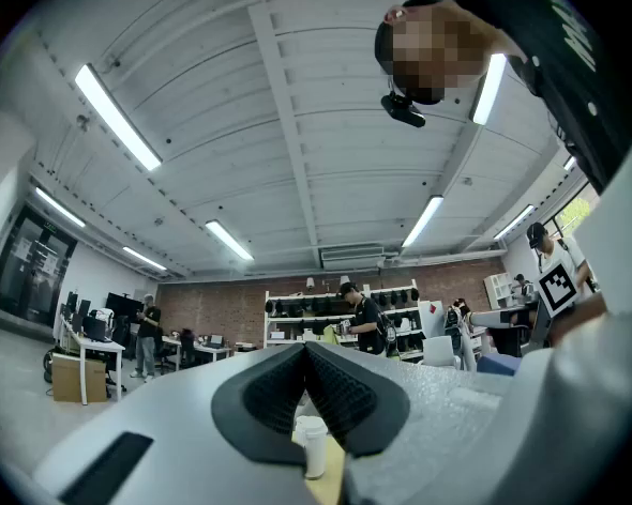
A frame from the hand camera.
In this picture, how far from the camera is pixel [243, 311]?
3.63 m
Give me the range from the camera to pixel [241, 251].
2.69 m
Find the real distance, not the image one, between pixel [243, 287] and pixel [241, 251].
1.65 m
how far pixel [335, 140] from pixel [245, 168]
1.07 m
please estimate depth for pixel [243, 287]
3.93 m
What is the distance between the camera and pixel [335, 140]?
1.54 m
